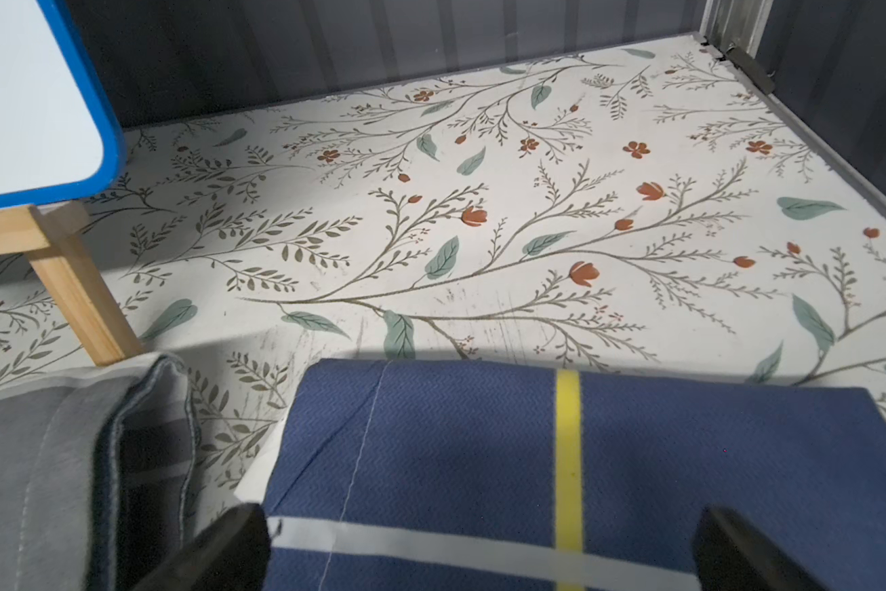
remaining stroke from fingertips to the navy pillowcase located at <489, 448>: 7 cm
